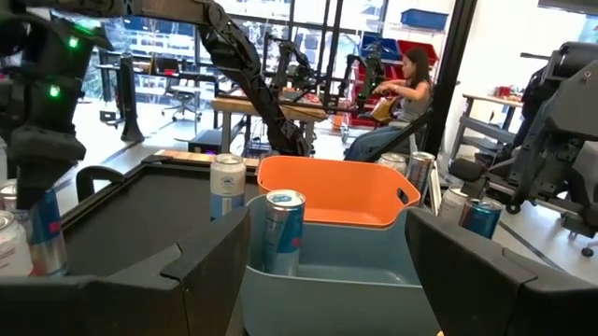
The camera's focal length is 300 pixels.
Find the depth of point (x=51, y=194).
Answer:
Approximately 0.370 m
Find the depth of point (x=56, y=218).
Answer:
Approximately 0.381 m
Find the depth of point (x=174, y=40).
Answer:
Approximately 3.607 m
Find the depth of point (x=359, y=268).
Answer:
Approximately 0.487 m
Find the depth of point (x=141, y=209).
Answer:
Approximately 0.606 m
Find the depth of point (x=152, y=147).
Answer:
Approximately 3.432 m
